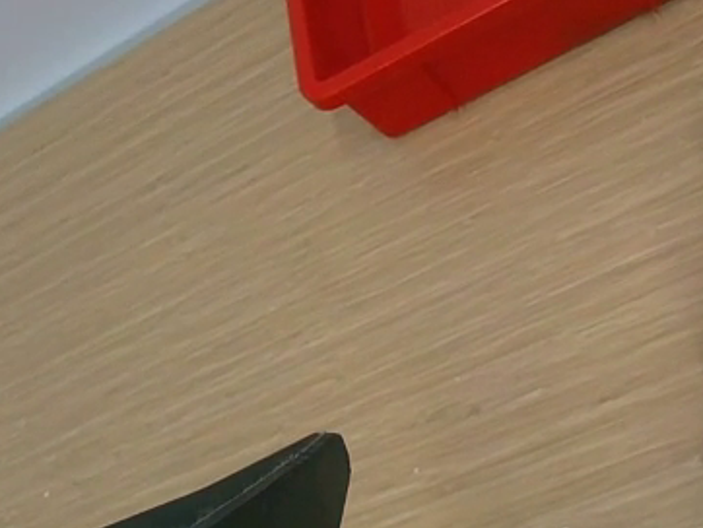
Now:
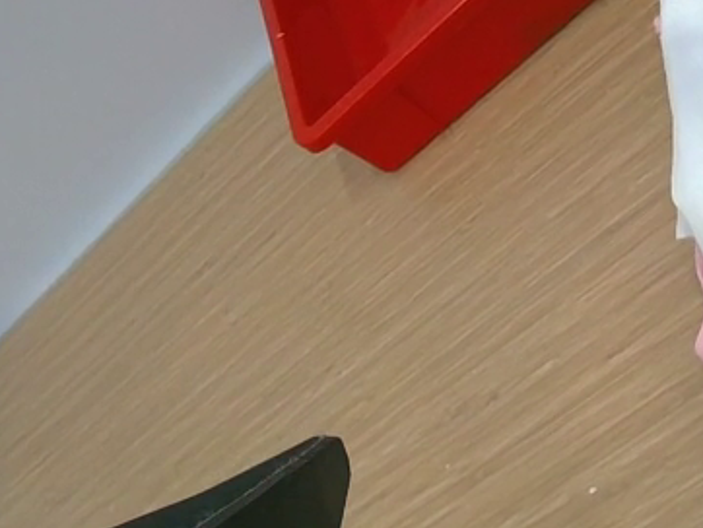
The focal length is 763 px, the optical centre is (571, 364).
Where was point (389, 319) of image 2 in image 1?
[370, 298]
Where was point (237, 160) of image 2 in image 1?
[211, 67]
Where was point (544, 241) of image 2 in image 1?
[551, 262]
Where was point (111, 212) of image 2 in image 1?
[46, 82]
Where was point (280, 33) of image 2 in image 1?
out of view
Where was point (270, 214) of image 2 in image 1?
[245, 143]
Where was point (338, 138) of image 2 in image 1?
[351, 101]
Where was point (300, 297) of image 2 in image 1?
[270, 247]
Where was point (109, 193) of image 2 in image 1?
[47, 60]
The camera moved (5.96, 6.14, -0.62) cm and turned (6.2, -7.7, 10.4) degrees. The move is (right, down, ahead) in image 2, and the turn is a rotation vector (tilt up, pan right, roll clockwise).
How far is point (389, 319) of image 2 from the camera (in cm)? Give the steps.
Match in image 1: (370, 298)
Lens distortion: small
Without the rotation = (370, 298) rotated by (-6.2, 7.7, -10.4) degrees = (475, 408)
Shift in y = 408 - 319 = 89 px
Pixels from centre = 408 - 364 = 44 px
Depth = (focal length * move down - pixels from centre * move ahead) / shift = (763 * 6.14 - 44 * (-0.62)) / 89 = (4684.82 - (-27.28)) / 89 = 4712.1 / 89 = 52.9 cm
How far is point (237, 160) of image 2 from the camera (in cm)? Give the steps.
Match in image 1: (211, 67)
Lens distortion: small
Without the rotation = (211, 67) rotated by (-6.2, 7.7, -10.4) degrees = (302, 226)
Shift in y = 226 - 160 = 66 px
Pixels from centre = 226 - 364 = -138 px
Depth = (focal length * move down - pixels from centre * move ahead) / shift = (763 * 6.14 - (-138) * (-0.62)) / 66 = (4684.82 - 85.56) / 66 = 4599.26 / 66 = 69.7 cm
